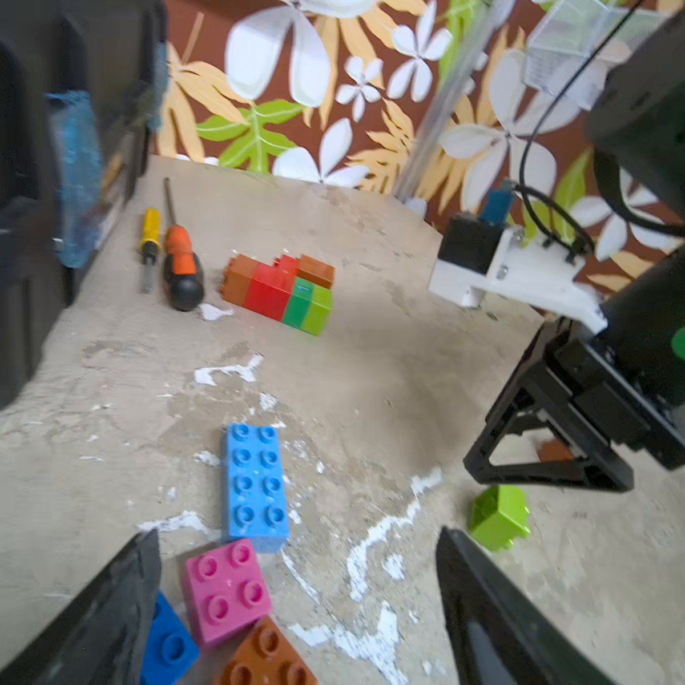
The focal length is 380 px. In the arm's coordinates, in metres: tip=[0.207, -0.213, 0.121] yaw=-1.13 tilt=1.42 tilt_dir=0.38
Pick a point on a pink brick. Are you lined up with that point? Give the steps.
Pink brick: pixel (229, 595)
Where the gripper would land if it went straight down: (221, 671)
Offset right in the picture: about -0.001 m
Offset up in the picture: about 0.025 m
Picture right, in the arm's axes = (cos(yaw), sin(yaw)) = (cos(-1.13), sin(-1.13)) = (0.427, -0.904)
Picture up, in the arm's axes = (-sin(yaw), cos(yaw)) = (0.904, 0.427)
Move = offset right * picture right + offset up * picture up = -0.001 * (0.427, -0.904) + 0.025 * (0.904, 0.427) = (0.022, 0.012) m
New position = tip + move = (0.207, -0.213) + (0.022, 0.012) = (0.229, -0.201) m
Distance to move = sqrt(0.022^2 + 0.012^2) = 0.025 m
Lined up (within 0.02 m)? 0.025 >= 0.02, so no
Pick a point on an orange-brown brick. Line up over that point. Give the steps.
Orange-brown brick: pixel (268, 660)
Where the gripper would land if it went straight down: (221, 671)
Offset right in the picture: about 0.019 m
Offset up in the picture: about 0.005 m
Picture right, in the arm's axes = (cos(yaw), sin(yaw)) = (cos(-1.13), sin(-1.13)) = (0.427, -0.904)
Picture up, in the arm's axes = (-sin(yaw), cos(yaw)) = (0.904, 0.427)
Move = offset right * picture right + offset up * picture up = 0.019 * (0.427, -0.904) + 0.005 * (0.904, 0.427) = (0.013, -0.015) m
New position = tip + move = (0.207, -0.213) + (0.013, -0.015) = (0.220, -0.228) m
Distance to move = sqrt(0.013^2 + (-0.015)^2) = 0.01985 m
Lined up before moving (within 0.02 m)? 0.01985 < 0.02, so yes
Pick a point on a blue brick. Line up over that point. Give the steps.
Blue brick: pixel (256, 517)
Where the gripper would land if it went straight down: (221, 671)
Offset right in the picture: about 0.008 m
Offset up in the picture: about 0.059 m
Picture right, in the arm's axes = (cos(yaw), sin(yaw)) = (cos(-1.13), sin(-1.13)) = (0.427, -0.904)
Picture up, in the arm's axes = (-sin(yaw), cos(yaw)) = (0.904, 0.427)
Move = offset right * picture right + offset up * picture up = 0.008 * (0.427, -0.904) + 0.059 * (0.904, 0.427) = (0.057, 0.018) m
New position = tip + move = (0.207, -0.213) + (0.057, 0.018) = (0.264, -0.195) m
Distance to move = sqrt(0.057^2 + 0.018^2) = 0.060 m
Lined up before moving (within 0.02 m)? 0.060 >= 0.02, so no
